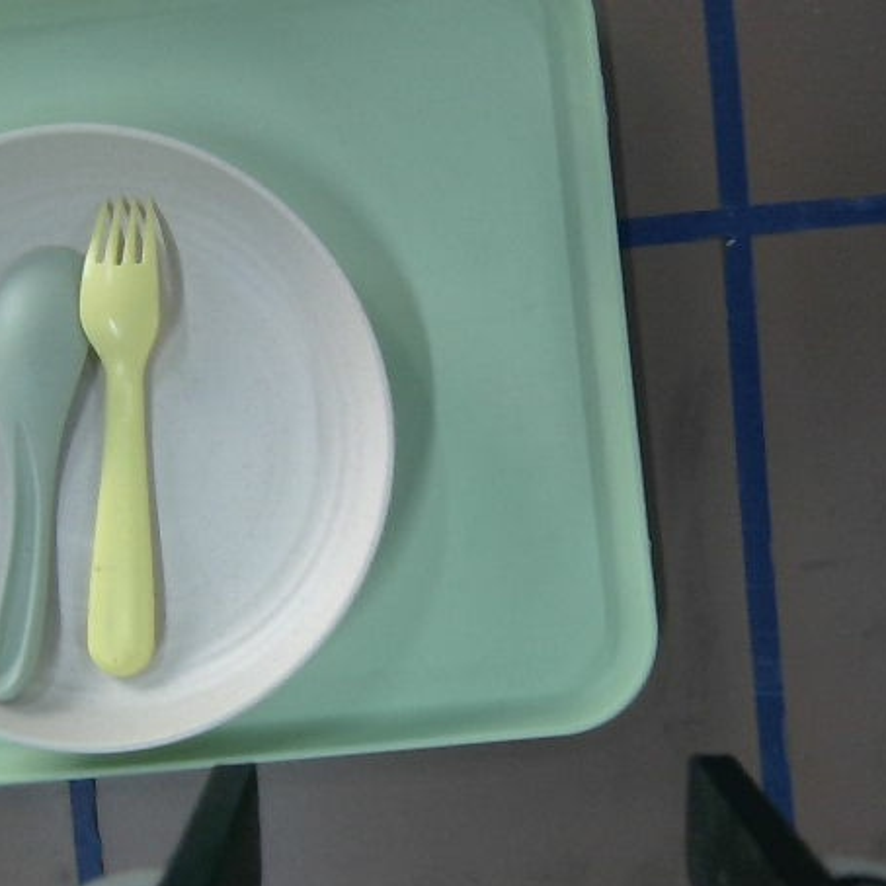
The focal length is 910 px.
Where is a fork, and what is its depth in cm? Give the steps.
Location: (127, 506)
Edges: (123, 200), (123, 678)
Apparent size = 678 - 200 = 478 px
Actual size ≈ 16.1 cm
Distance from the camera = focal length · actual size / apparent size = 910 · 16.1 / 478 = 30.7 cm
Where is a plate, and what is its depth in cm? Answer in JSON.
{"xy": [260, 430], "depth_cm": 31.0}
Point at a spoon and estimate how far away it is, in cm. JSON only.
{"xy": [26, 490], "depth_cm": 30.5}
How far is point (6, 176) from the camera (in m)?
0.29
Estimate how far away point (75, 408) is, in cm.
30.8
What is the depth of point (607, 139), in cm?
30.6
